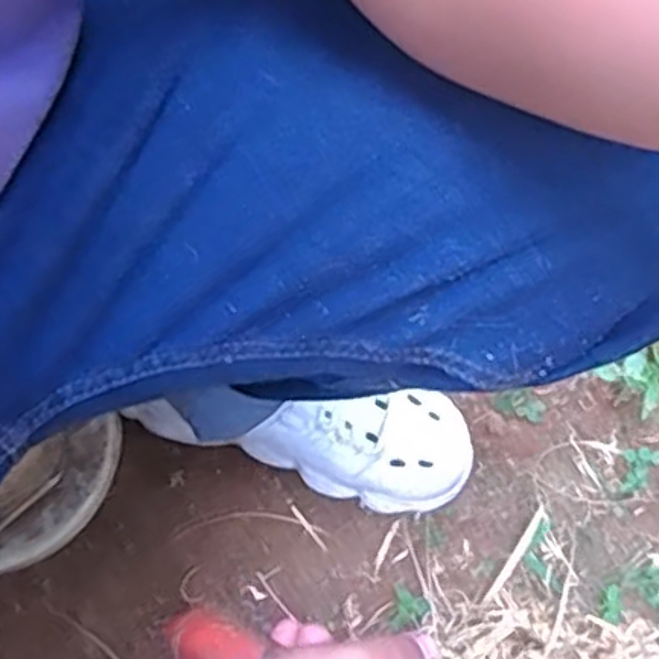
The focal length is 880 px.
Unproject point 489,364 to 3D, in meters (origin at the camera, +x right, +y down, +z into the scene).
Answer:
(0.061, 0.014, 0.340)

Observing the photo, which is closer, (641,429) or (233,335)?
(233,335)

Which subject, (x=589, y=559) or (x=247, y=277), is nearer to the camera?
(x=247, y=277)

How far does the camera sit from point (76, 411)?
38.0 centimetres

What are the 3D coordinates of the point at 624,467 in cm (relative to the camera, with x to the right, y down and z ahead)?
(22.4, 10.6, 67.1)

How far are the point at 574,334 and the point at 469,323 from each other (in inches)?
1.53

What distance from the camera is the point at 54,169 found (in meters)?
0.329

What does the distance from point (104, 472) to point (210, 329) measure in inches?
13.37

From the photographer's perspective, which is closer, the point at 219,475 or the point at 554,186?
the point at 554,186

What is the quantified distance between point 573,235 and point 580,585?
1.318 feet

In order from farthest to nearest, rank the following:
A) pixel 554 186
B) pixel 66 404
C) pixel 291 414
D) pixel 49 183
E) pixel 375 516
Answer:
pixel 375 516, pixel 291 414, pixel 66 404, pixel 49 183, pixel 554 186

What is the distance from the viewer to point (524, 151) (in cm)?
29.7

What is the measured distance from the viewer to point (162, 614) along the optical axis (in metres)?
0.624

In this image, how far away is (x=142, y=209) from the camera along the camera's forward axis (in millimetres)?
334

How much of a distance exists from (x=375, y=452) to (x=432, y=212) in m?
0.344

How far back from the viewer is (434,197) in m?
0.310

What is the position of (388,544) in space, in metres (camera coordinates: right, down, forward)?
(0.044, 0.163, 0.659)

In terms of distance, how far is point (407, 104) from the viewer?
308 millimetres

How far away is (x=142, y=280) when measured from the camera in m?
0.346

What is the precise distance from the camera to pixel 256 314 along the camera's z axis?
0.348 m

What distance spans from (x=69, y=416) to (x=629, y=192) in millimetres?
244

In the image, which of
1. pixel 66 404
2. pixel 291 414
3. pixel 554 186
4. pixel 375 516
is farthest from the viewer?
pixel 375 516

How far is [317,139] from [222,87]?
0.136ft
